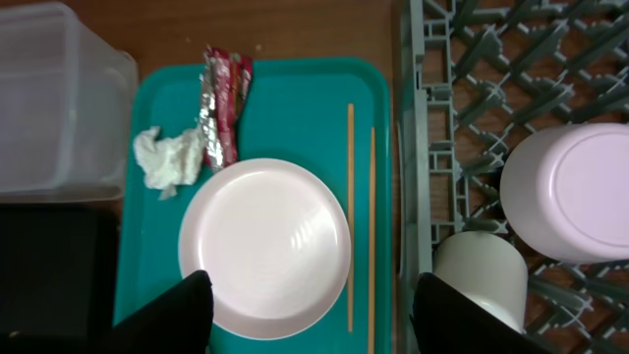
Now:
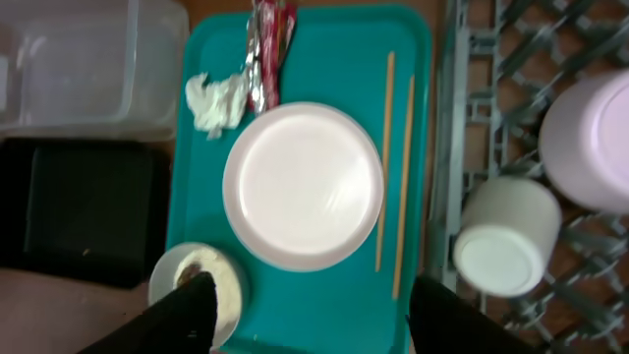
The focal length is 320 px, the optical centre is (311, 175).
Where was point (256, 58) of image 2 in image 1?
[210, 113]
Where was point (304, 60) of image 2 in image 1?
[262, 112]
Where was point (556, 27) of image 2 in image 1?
[502, 82]
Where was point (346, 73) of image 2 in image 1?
[306, 125]
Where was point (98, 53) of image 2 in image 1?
[34, 104]
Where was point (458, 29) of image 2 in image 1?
[415, 87]
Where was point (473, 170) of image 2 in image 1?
[439, 221]
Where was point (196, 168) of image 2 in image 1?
[148, 229]
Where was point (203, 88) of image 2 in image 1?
[155, 143]
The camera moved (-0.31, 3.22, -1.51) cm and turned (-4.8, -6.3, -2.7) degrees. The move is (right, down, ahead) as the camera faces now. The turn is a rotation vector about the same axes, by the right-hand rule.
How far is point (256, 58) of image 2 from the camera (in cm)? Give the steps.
In image 1: (210, 113)
Lens distortion: small
Without the rotation = (210, 113) rotated by (4.8, 6.3, 2.7) degrees = (250, 83)
Disparity in y = 83 − 58 = 25 px
Pixels from centre = 83 − 175 = -92 px
Depth = (focal length × move down − pixels from centre × move ahead) ÷ disparity = (320 × 3.22 − (-92) × (-1.51)) ÷ 25 = (1030.4 − 138.92) ÷ 25 = 891.48 ÷ 25 = 35.7 cm
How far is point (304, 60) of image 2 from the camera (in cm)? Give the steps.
In image 1: (262, 112)
Lens distortion: small
Without the rotation = (262, 112) rotated by (4.8, 6.3, 2.7) degrees = (301, 83)
Disparity in y = 83 − 60 = 23 px
Pixels from centre = 83 − 175 = -92 px
Depth = (focal length × move down − pixels from centre × move ahead) ÷ disparity = (320 × 3.22 − (-92) × (-1.51)) ÷ 23 = (1030.4 − 138.92) ÷ 23 = 891.48 ÷ 23 = 38.8 cm
